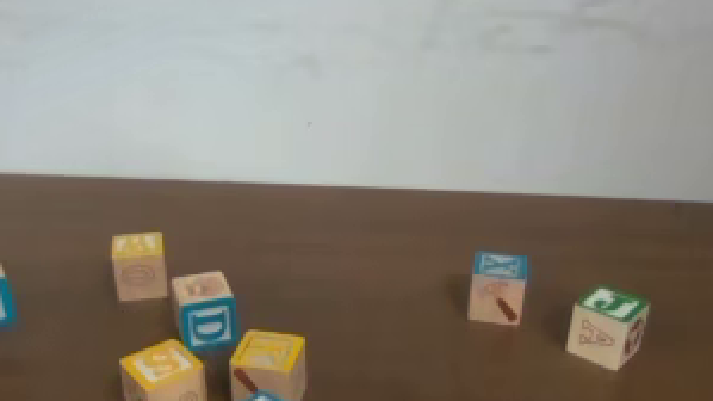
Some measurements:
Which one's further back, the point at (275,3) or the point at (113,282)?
The point at (275,3)
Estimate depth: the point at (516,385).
About 40.2 cm
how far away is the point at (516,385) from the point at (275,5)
About 33.1 cm
